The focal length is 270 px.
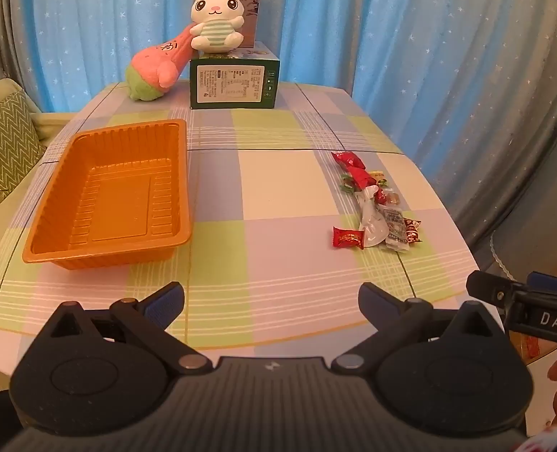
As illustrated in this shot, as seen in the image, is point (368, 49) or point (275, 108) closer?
point (275, 108)

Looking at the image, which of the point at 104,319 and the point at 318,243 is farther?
the point at 318,243

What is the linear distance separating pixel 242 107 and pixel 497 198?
50.57 inches

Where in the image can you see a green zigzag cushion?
(9,143)

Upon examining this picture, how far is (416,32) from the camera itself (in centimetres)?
64.0

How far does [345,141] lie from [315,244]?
305 mm

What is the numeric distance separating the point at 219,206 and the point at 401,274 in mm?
279

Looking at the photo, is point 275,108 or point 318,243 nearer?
point 318,243

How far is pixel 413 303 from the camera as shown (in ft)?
0.294

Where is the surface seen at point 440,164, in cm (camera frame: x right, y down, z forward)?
(74.3, -27.5, 104.8)

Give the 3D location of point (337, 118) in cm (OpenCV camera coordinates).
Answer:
(15.1, -27.1, 63.2)

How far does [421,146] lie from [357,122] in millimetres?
570

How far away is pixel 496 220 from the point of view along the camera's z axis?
1.072 metres

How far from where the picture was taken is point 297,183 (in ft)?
1.449

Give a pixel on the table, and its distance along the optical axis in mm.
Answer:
(272,193), 417 mm

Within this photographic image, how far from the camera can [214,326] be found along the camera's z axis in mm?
270

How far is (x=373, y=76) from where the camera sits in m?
0.825

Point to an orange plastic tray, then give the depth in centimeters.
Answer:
(110, 193), 36.4 centimeters

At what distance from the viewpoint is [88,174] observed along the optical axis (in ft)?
1.237

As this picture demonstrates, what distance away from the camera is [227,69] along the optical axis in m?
0.515
